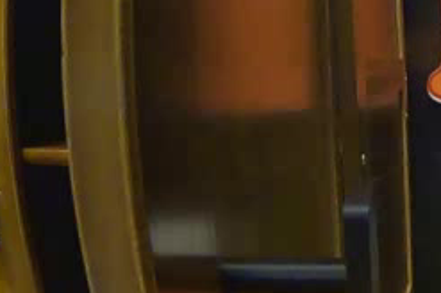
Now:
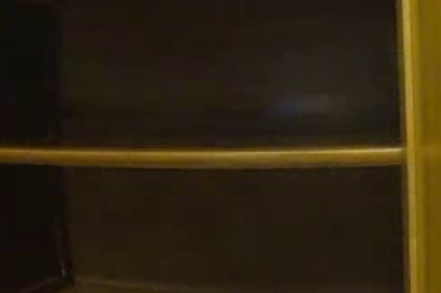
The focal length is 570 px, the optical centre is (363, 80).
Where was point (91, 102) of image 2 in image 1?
hidden
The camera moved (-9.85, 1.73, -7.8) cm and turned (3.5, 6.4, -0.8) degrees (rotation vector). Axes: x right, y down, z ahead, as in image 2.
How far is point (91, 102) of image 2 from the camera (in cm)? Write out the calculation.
In image 1: hidden, so can't triangulate
Depth by eye ≈ 80.2 cm
